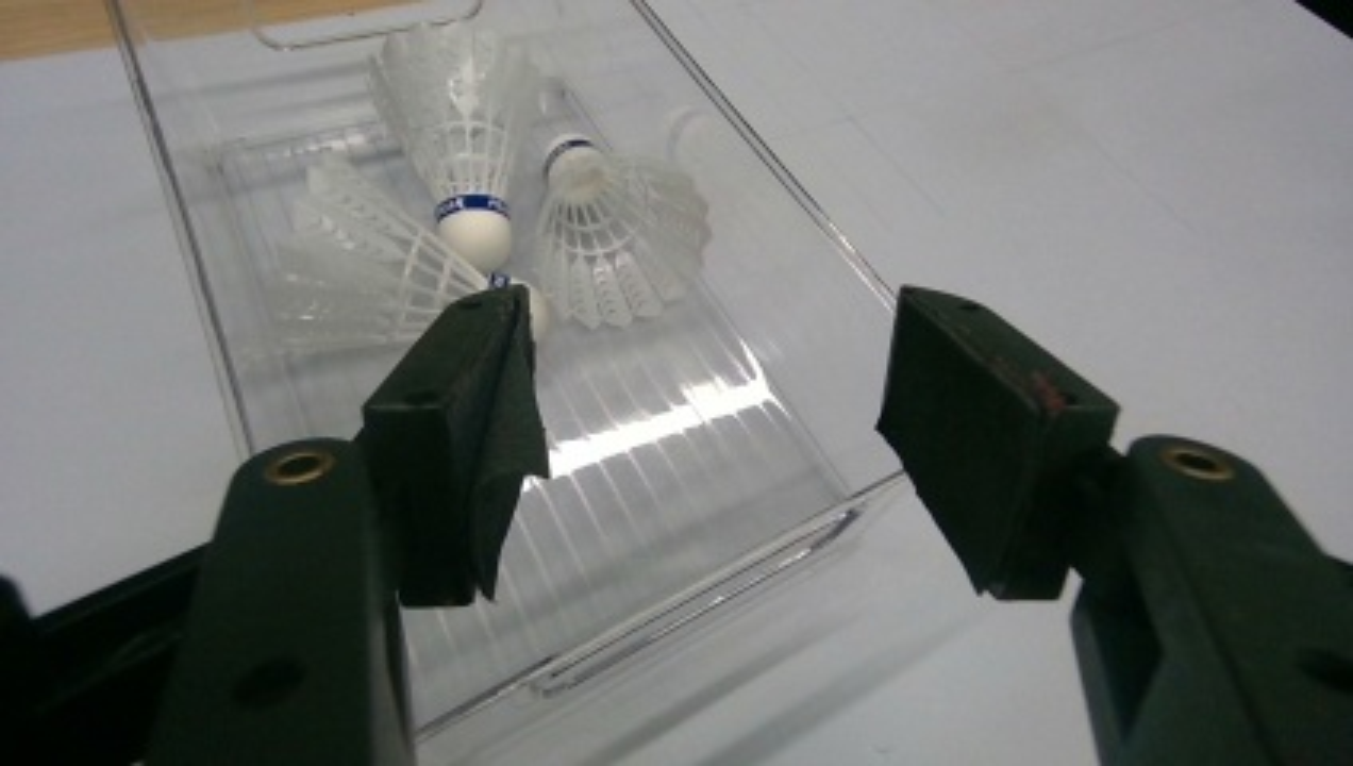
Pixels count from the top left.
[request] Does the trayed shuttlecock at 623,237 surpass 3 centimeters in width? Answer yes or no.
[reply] Yes
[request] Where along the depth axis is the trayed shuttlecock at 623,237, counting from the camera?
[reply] 26.6 centimeters
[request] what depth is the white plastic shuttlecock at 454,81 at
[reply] 23.7 centimeters
